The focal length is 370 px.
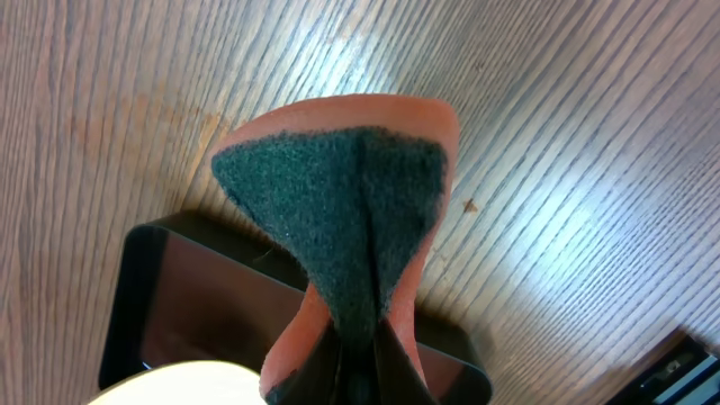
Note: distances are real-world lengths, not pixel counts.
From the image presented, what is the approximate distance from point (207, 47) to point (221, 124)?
4.9 cm

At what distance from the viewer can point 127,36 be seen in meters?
0.24

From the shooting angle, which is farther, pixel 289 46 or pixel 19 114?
pixel 19 114

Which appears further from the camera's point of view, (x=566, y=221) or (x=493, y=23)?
(x=566, y=221)

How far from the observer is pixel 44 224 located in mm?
300

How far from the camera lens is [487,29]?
0.21 metres

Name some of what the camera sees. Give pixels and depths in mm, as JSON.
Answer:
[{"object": "folded sponge", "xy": [336, 214], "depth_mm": 79}]

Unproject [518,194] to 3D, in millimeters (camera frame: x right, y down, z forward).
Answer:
(105, -5, 237)

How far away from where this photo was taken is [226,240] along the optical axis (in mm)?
261

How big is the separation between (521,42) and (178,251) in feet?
0.92

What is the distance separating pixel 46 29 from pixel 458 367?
1.252ft

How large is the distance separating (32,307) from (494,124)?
42.7cm

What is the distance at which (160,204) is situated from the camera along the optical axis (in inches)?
10.95

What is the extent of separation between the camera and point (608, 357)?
27.0 centimetres

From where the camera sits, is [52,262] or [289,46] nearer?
[289,46]

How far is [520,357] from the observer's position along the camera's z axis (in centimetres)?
28.1

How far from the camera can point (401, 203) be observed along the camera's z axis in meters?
0.08

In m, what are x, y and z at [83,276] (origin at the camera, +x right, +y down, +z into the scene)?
(-0.237, 0.065, 0.314)
